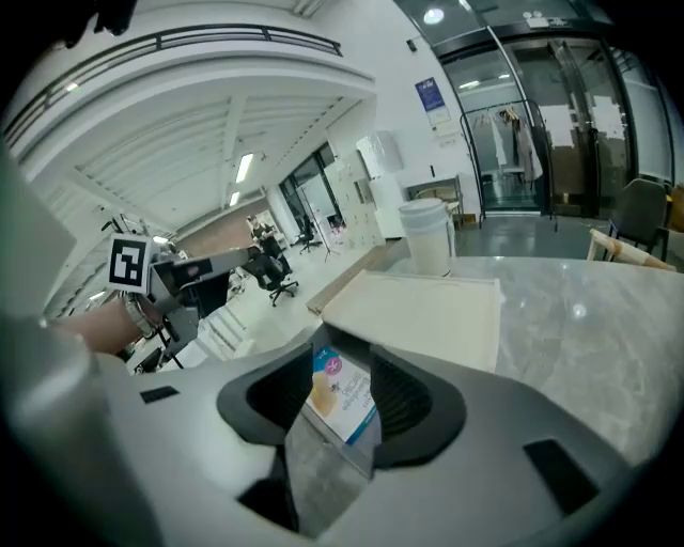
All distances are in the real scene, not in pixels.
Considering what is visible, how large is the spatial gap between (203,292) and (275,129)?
11.265 feet

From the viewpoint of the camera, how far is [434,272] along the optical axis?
11.90 inches

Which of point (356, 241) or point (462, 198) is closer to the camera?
point (462, 198)

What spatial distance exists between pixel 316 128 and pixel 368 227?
7.799 feet

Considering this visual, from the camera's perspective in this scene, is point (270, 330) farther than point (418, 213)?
Yes

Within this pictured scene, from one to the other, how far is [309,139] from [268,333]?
3981mm

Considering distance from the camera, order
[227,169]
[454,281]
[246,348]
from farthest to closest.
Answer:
[227,169], [246,348], [454,281]

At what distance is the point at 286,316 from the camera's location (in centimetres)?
235.8

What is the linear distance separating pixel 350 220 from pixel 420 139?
1.891m

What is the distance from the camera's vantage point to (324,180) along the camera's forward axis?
3.903 metres

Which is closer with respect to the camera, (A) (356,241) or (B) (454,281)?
(B) (454,281)

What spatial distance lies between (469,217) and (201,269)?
9.208ft

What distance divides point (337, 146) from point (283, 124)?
1.104 meters

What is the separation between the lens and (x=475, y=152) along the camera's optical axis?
1523 millimetres

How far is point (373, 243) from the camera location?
121.75 inches

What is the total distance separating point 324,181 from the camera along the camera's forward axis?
391.4 centimetres

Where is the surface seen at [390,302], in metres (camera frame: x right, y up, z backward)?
(0.073, -0.052, -0.243)

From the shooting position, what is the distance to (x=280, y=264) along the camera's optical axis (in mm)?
2701

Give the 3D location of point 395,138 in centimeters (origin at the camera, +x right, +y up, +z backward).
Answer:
(79.7, 200.7, -201.3)

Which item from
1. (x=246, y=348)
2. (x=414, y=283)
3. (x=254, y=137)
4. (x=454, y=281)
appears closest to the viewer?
(x=454, y=281)

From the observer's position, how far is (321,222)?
3938 mm

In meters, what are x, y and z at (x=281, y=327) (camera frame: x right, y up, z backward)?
(-0.900, -0.842, -2.175)

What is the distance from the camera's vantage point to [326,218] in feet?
13.561
